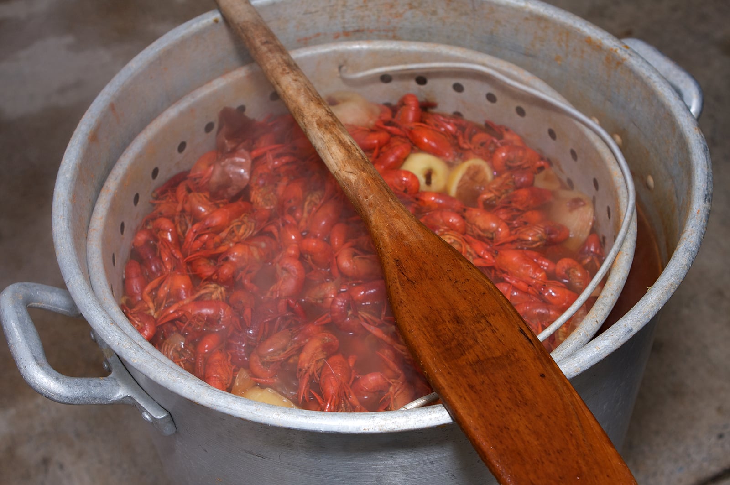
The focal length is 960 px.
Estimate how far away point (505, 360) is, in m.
0.56
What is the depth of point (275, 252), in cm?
72.2
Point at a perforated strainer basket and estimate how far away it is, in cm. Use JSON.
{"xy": [381, 85], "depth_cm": 82.3}
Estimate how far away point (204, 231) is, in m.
0.74
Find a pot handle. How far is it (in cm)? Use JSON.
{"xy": [671, 75], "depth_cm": 71.7}
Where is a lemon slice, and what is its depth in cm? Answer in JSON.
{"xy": [469, 180], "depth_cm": 77.1}
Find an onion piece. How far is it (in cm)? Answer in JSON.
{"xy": [573, 216], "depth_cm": 73.4}
